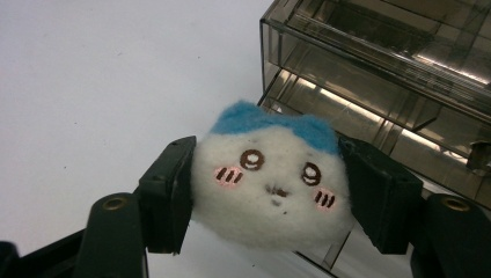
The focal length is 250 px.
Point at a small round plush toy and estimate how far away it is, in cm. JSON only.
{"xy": [270, 182], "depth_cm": 8.2}
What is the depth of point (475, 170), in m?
0.096
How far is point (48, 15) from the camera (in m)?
0.257
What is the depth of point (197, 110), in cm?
20.9
